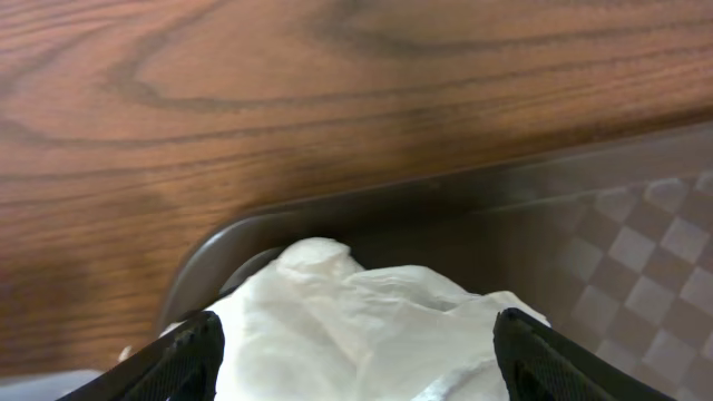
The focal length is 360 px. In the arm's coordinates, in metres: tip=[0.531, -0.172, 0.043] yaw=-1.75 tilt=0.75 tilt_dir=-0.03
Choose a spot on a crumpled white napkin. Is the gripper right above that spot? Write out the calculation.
Crumpled white napkin: at (368, 318)
Going straight down, the gripper lands at: (369, 322)
Error right in the picture ~ 0.000 m
Error up in the picture ~ 0.001 m
Picture right, in the arm's axes = (cos(yaw), sin(yaw)) = (cos(-1.75), sin(-1.75)) = (-0.178, -0.984)
Picture up, in the arm's axes = (-sin(yaw), cos(yaw)) = (0.984, -0.178)
Move = error right * picture right + error up * picture up = 0.000 * (-0.178, -0.984) + 0.001 * (0.984, -0.178) = (0.001, 0.000) m
Target = tip + move = (0.531, -0.172) + (0.001, 0.000) = (0.532, -0.172) m
Length of the move = sqrt(0.001**2 + 0.000**2) = 0.001 m
Lined up (within 0.02 m)? 0.001 < 0.02, so yes
